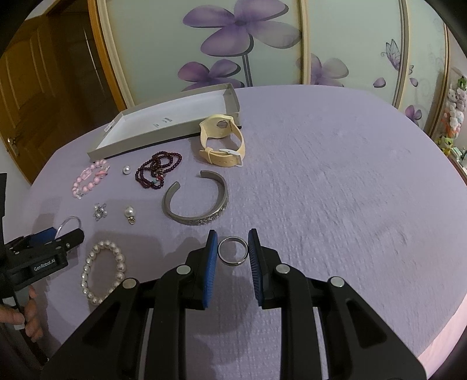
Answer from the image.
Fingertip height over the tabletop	2 centimeters
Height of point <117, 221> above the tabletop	0 centimeters
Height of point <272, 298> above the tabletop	6 centimeters
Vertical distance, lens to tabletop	14 centimeters
